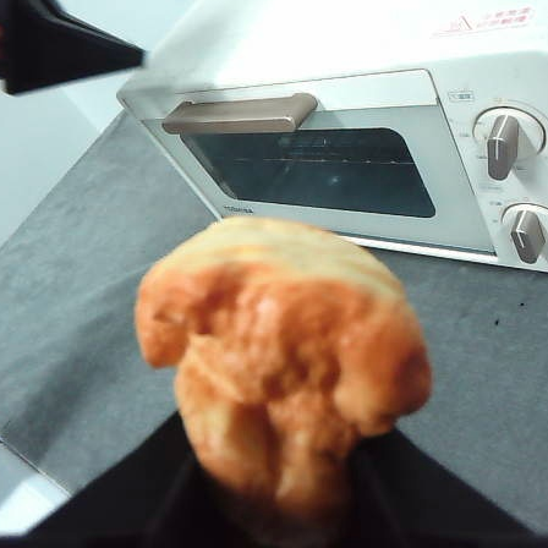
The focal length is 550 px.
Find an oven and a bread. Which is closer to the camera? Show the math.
Oven: pixel (398, 144), depth ≈ 37.2 cm
Bread: pixel (281, 352), depth ≈ 7.9 cm
Compare the depths: 7.9 < 37.2
Answer: bread
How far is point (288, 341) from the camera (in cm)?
8.0
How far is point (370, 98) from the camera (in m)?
0.328
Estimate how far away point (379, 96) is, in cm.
32.3
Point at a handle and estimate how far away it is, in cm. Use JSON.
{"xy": [240, 113], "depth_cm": 37.8}
